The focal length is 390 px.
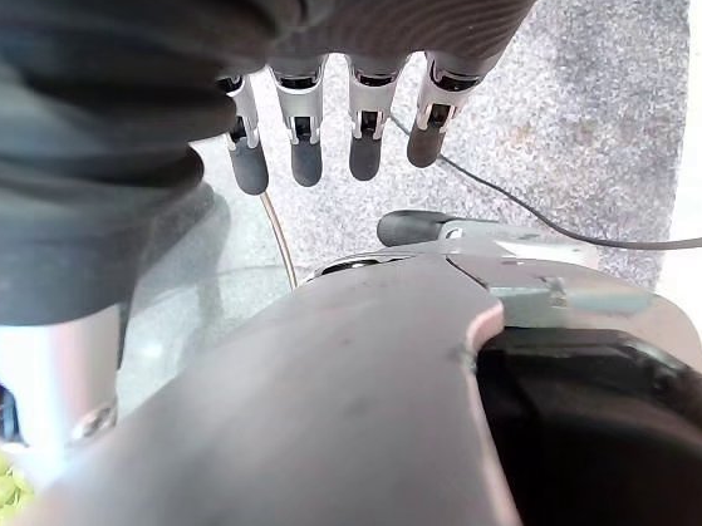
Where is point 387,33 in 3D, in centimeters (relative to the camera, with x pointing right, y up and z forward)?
(0.7, 4.6, 8.1)

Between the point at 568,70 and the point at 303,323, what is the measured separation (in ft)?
2.204

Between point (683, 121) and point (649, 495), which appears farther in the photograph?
point (683, 121)

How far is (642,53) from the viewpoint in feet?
1.878

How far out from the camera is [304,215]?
659mm

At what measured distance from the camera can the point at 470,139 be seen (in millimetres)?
622

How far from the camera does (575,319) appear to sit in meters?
0.097

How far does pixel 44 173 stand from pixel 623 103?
0.712 meters

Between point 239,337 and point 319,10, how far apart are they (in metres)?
0.058

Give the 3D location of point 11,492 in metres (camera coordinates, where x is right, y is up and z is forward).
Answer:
(-0.255, -0.173, 0.287)

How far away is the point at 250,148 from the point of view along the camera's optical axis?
0.428 feet

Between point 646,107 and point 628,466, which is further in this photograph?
point 646,107

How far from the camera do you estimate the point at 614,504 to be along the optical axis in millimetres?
62

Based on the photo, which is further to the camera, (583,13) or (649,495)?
(583,13)

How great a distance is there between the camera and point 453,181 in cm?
62.2

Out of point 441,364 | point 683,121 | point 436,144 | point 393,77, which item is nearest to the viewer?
point 441,364

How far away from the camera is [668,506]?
0.174 feet

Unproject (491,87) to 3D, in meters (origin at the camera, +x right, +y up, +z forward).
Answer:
(0.211, 0.264, 0.610)

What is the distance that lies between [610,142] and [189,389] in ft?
2.226

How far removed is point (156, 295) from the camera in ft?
2.365

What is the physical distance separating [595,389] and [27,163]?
92 mm

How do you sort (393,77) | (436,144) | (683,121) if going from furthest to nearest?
(683,121) > (436,144) > (393,77)
